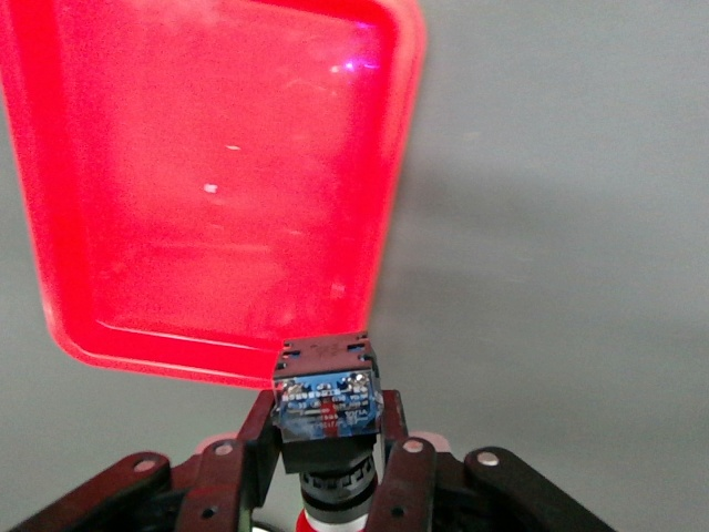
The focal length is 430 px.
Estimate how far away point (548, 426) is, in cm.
45.3
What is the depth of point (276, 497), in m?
0.510
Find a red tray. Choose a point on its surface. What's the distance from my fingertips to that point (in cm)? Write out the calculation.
Where the fingertips would meet: pixel (330, 433), depth ≈ 16.4 cm
Red tray: pixel (211, 144), depth ≈ 32.1 cm
Forward = object depth - fingertip depth = 32.1 - 16.4 = 15.7 cm
Right of the fingertips ≈ -10.0 cm
Down from the fingertips ≈ -15.7 cm
Distance = sqrt(forward^2 + right^2 + down^2) = sqrt(15.7^2 + (-10.0)^2 + (-15.7)^2) = 24.4 cm
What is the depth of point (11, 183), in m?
0.337
